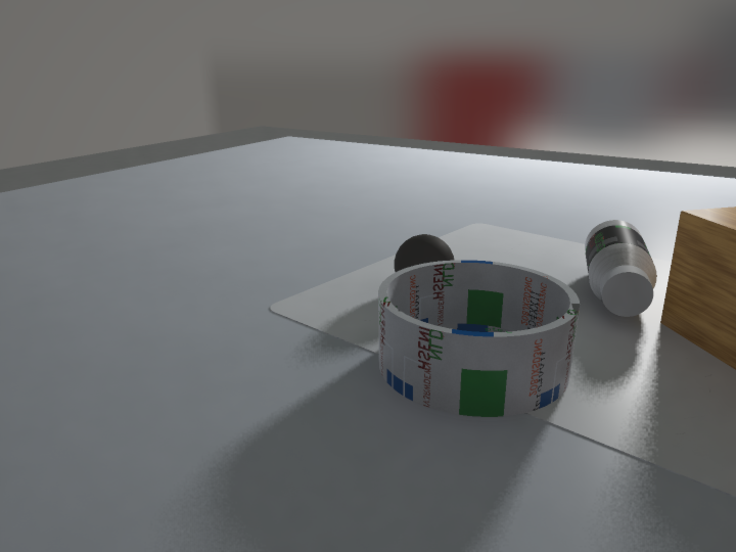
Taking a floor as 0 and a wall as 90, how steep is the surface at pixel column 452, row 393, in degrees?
89 degrees
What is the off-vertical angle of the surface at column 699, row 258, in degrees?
0 degrees
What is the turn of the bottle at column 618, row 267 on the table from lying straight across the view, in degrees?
74 degrees
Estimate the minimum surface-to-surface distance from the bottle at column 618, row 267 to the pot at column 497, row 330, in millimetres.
51mm
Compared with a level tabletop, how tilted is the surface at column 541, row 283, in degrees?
89 degrees
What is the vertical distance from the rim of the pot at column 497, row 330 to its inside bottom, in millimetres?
41mm
